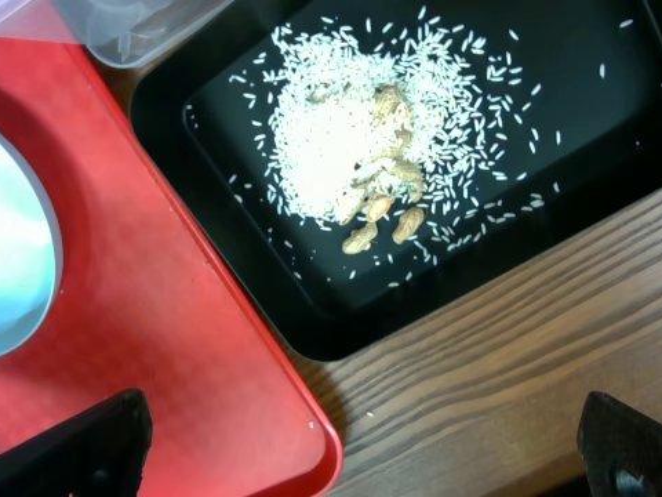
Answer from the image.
Which way, up or down in its own camera frame, should the end effector shift to point directly at the black tray at pixel (x=654, y=119)?
(1) up (2) down
1
What side-to-side motion aligns the claw with the black tray at pixel (x=654, y=119)?
(1) right: 16 cm (2) left: 16 cm
1
